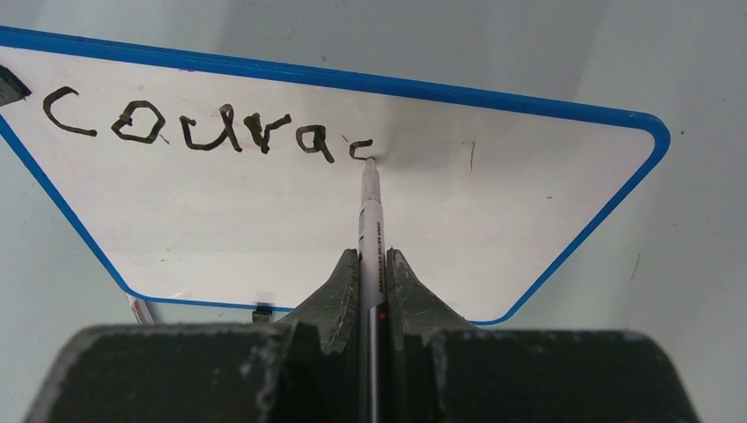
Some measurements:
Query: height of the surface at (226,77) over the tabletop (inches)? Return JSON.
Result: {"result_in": 6.8}
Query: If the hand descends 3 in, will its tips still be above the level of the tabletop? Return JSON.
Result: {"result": true}
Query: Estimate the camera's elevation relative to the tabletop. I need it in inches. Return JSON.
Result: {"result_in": 12.8}
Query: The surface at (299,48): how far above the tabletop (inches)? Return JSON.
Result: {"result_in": 0.0}
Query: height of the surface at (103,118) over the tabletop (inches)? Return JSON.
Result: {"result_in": 6.1}
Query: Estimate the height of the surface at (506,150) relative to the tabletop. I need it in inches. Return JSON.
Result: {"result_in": 6.2}
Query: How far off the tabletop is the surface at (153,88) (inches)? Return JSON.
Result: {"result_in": 6.6}
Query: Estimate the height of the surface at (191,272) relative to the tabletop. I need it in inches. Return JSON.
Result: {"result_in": 2.4}
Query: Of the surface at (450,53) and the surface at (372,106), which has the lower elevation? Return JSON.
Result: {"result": "surface at (450,53)"}
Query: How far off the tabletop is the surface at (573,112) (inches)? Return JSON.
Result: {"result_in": 7.0}
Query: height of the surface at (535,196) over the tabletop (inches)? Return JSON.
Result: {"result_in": 5.4}
